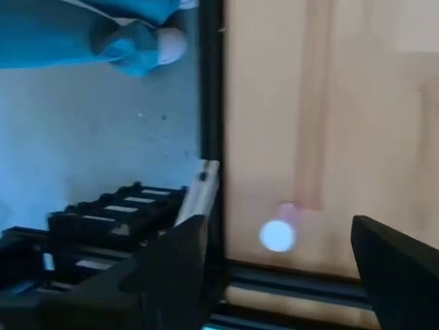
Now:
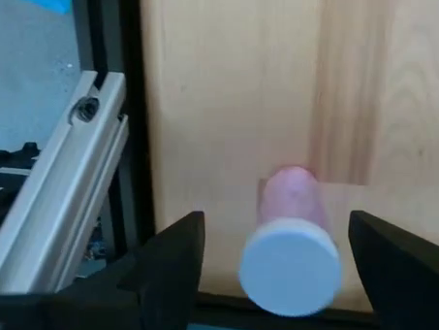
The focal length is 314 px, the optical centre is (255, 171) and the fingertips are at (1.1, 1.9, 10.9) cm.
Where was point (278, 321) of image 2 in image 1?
[285, 274]
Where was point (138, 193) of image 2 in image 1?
[218, 210]
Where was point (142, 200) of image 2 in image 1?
[221, 215]
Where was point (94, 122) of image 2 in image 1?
[206, 182]
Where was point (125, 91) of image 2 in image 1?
[217, 169]
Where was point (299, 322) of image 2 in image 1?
[295, 275]
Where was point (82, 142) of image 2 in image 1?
[203, 190]
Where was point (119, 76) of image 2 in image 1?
[216, 162]
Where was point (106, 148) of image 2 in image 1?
[211, 192]
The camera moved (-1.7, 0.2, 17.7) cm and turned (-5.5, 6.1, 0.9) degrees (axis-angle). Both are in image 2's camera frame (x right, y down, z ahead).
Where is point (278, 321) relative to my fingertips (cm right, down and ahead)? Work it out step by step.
Match in image 1: (285, 274)
Lens distortion: small
Without the rotation = (285, 274) rotated by (5.5, -6.1, -0.9) degrees = (252, 241)
Disparity in y = 241 − 321 = -80 px
Pixels from centre = 241 − 171 = 70 px
Depth = (focal length × move down − pixels from centre × move ahead) / disparity = (314 × 0.2 − 70 × 17.7) / (-80) = (62.8 − 1239) / (-80) = -1176.2 / (-80) = 14.7 cm
Right of the camera = (x − centre x) × depth / focal length = (278 − 255) × 14.7 / 314 = 1.1 cm
Down from the camera = (y − centre y) × depth / focal length = (321 − 171) × 14.7 / 314 = 7.0 cm
From the fingertips = (right, down, depth) − fingertips = (1.1, 7.0, 14.7) − (1.1, 1.9, 10.9) = (0.0, 5.1, 3.8) cm
Between the fingers? no
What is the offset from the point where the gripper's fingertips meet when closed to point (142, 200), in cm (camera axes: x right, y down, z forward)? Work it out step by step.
Match in image 1: (221, 215)
Lens distortion: small
Without the rotation = (221, 215) rotated by (5.5, -6.1, -0.9) degrees = (188, 186)
Disparity in x = 188 − 142 = 46 px
Pixels from centre = 188 − 255 = -67 px
Depth = (focal length × move right − pixels from centre × move ahead) / disparity = (314 × (-1.7) − (-67) × 17.7) / 46 = (-533.8 − (-1185.9)) / 46 = 652.1 / 46 = 14.2 cm
Right of the camera = (x − centre x) × depth / focal length = (142 − 255) × 14.2 / 314 = -5.1 cm
Down from the camera = (y − centre y) × depth / focal length = (200 − 171) × 14.2 / 314 = 1.3 cm
From the fingertips = (right, down, depth) − fingertips = (-5.1, 1.3, 14.2) − (1.1, 1.9, 10.9) = (-6.2, -0.6, 3.3) cm
Between the fingers? no
